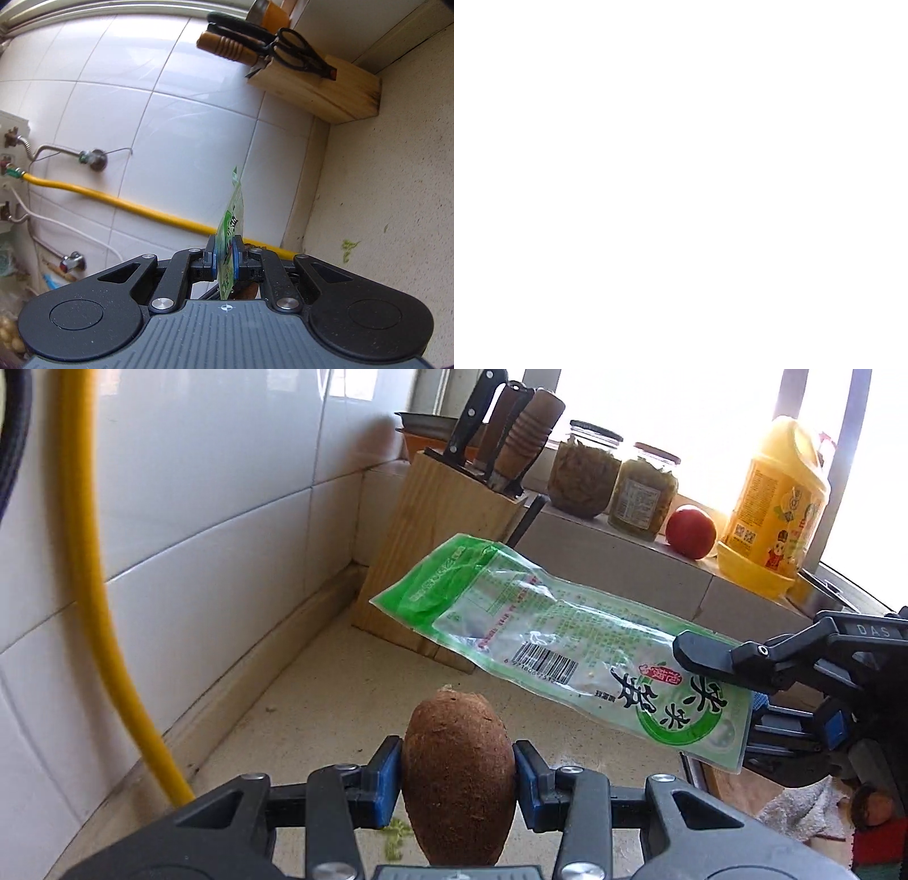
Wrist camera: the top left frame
[request] What's the camera's distance to the surface at [330, 130]?
1. 19 cm 2. 29 cm 3. 68 cm 4. 45 cm
[reply] 4
[request] Next, the distance between the grey ribbed housing @ [224, 337] and the surface at [330, 130].
1. 96 cm 2. 51 cm
[reply] 2
[request] Which of these is closer to the viewer: the grey ribbed housing @ [224, 337] or the surface at [249, 114]?
1. the surface at [249, 114] 2. the grey ribbed housing @ [224, 337]
[reply] 2
[request] From where this photo was taken, how far away is the surface at [386, 214]?
1. 12 cm 2. 77 cm 3. 42 cm 4. 23 cm
[reply] 4
[request] is the surface at [111, 89] more distant from the lens than the surface at [317, 350]
1. No 2. Yes
[reply] 2
[request] Say the depth of the surface at [109, 225].
1. 105 cm 2. 42 cm 3. 66 cm 4. 27 cm
[reply] 2
[request] How far from the camera would you say the surface at [106, 238] is?
1. 70 cm 2. 42 cm
[reply] 2
